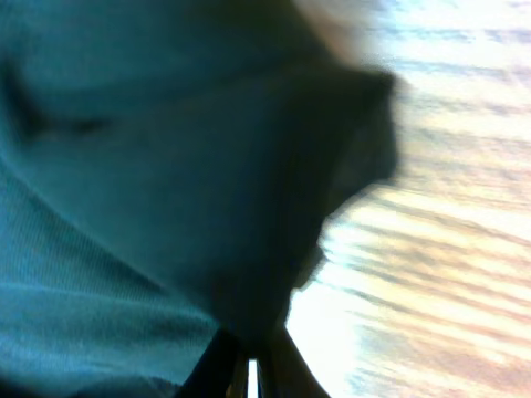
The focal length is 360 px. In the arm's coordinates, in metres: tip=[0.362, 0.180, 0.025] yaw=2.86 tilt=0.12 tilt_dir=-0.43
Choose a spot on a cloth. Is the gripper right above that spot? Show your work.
Cloth: at (133, 132)
Spot straight below the gripper: (262, 261)
Gap right in the image ≈ -0.042 m
Gap up in the image ≈ 0.044 m
Image right, in the arm's axes = (cos(yaw), sin(yaw)) = (cos(2.86), sin(2.86)) = (-0.961, 0.278)
Image up, in the arm's axes = (-sin(yaw), cos(yaw)) = (-0.278, -0.961)
Move = gap right * image right + gap up * image up = -0.042 * (-0.961, 0.278) + 0.044 * (-0.278, -0.961) = (0.028, -0.054) m
Goal = tip + move = (0.362, 0.180) + (0.028, -0.054) = (0.390, 0.126) m
Length of the move = sqrt(0.028^2 + (-0.054)^2) = 0.061 m
Lined up (within 0.02 m)? 0.061 >= 0.02, so no
